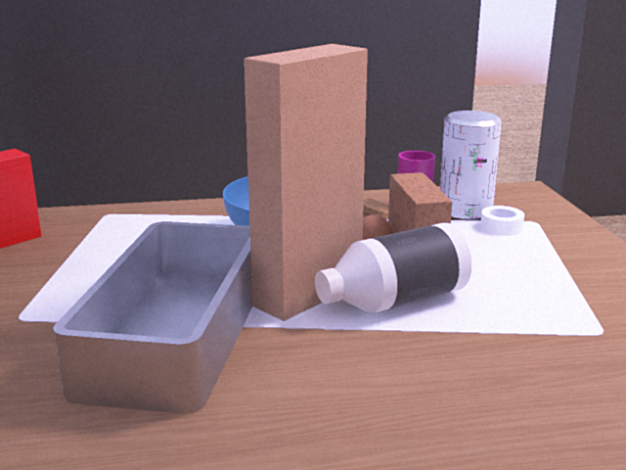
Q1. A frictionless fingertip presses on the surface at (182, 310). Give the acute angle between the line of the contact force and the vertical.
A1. about 0 degrees

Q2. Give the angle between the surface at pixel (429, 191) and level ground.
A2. about 0 degrees

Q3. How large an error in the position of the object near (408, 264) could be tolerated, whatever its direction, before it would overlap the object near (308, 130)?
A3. about 0.005 metres

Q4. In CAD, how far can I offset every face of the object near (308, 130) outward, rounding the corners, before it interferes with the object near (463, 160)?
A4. about 0.212 metres

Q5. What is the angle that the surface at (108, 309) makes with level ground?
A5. about 90 degrees

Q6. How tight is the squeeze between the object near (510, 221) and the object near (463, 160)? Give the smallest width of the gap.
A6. about 0.006 metres

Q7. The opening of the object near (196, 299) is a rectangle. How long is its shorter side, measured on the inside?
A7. about 0.097 metres

